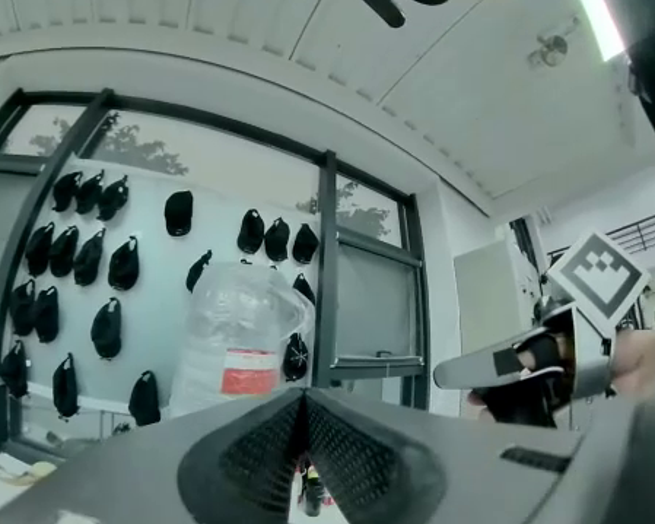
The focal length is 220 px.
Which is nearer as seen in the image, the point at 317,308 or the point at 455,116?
the point at 317,308

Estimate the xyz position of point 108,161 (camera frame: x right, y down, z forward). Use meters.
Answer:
(-1.235, -0.625, 0.861)

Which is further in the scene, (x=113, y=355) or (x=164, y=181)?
(x=164, y=181)

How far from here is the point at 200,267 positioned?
0.959m

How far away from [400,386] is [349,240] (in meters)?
1.167

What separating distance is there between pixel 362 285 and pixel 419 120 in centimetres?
143.5

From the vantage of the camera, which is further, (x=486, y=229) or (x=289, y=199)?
(x=486, y=229)

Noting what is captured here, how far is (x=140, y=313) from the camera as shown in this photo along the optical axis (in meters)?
0.778

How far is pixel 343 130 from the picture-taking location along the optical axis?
1.465 meters

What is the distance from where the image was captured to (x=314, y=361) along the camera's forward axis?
43.30 inches

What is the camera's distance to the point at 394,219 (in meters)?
1.987

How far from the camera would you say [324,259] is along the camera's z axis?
1.292 m

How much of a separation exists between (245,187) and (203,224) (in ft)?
1.203

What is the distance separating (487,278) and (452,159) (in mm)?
1296

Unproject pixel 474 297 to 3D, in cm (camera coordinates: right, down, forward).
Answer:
(100.7, 22.1, 137.1)

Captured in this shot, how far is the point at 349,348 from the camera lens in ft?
4.083

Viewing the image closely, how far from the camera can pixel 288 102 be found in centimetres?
125.2

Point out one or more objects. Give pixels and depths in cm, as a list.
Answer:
- bottle [241, 333]: 43.5 cm
